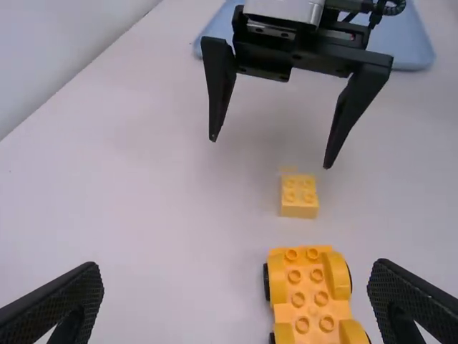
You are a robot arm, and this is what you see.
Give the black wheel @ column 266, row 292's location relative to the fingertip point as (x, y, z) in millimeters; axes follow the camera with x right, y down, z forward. [23, 53, 113]
